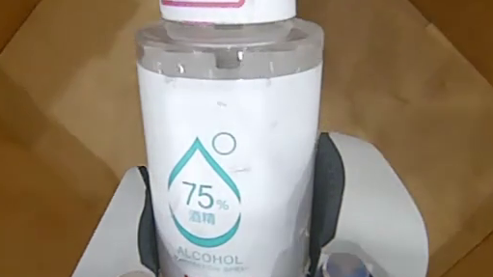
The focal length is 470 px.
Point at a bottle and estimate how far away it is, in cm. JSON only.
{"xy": [231, 74], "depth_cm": 8.5}
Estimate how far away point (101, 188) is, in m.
0.286
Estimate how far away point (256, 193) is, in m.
0.096
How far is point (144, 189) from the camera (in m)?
0.112
